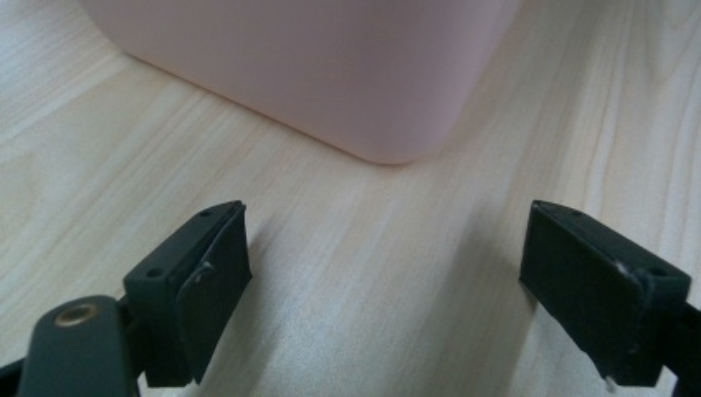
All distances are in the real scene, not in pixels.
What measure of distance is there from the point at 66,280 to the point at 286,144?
86mm

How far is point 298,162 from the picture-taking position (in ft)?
0.448

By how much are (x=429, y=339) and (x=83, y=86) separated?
0.575 feet

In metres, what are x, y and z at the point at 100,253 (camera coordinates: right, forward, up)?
(-0.084, 0.120, -0.019)

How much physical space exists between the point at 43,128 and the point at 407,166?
0.486 feet

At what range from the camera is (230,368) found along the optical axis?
3.96 inches

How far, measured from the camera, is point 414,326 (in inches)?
4.26

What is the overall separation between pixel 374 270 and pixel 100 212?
3.93 inches

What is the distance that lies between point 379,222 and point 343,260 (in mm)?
19

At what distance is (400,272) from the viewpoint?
0.381ft

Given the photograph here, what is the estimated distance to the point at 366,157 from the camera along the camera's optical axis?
0.131 meters

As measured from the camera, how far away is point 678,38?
161 mm

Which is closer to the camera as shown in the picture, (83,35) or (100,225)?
(100,225)

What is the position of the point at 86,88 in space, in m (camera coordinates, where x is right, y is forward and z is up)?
(-0.116, 0.156, 0.048)

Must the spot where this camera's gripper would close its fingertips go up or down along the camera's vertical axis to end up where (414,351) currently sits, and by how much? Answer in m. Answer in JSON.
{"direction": "down", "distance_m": 0.037}

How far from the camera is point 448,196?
129mm

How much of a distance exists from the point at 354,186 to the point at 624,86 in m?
0.123

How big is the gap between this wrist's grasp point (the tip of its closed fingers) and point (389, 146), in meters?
0.026

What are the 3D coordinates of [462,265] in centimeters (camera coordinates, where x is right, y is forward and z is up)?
(3.6, 11.7, -2.2)

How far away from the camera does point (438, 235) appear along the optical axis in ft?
0.401

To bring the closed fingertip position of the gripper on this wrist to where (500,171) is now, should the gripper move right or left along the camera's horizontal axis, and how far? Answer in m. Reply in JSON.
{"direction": "right", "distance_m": 0.046}

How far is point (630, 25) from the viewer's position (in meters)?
0.165

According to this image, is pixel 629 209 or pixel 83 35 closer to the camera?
pixel 629 209

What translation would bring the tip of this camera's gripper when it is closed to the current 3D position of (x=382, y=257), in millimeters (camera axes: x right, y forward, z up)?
(1, 5, -12)
